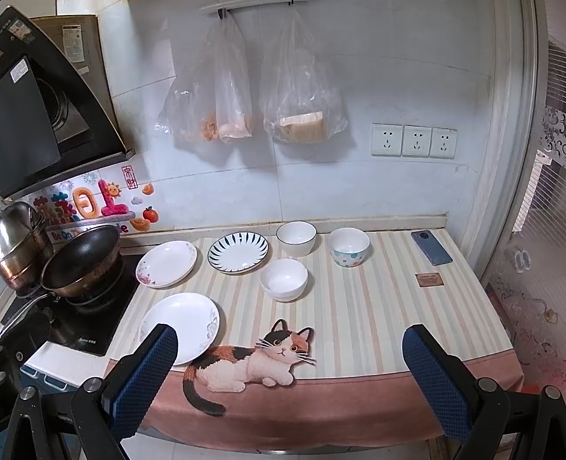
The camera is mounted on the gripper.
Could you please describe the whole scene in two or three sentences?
This is a kitchen with a covered table against a tiled wall, holding several plates and bowls and a phone. A wok and other cookware sit by a stove on the left, and plastic bags hang on the wall above the table. Two gripper fingers reach in from the lower corners of the view.
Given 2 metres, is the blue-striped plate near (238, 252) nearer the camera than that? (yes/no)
yes
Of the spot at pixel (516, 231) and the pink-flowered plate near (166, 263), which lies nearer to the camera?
spot at pixel (516, 231)
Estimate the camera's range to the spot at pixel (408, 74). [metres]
0.559
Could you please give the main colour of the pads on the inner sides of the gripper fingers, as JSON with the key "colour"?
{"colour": "blue"}
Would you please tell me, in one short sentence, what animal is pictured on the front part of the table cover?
A cat is pictured there.
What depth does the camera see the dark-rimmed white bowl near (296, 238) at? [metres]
0.787
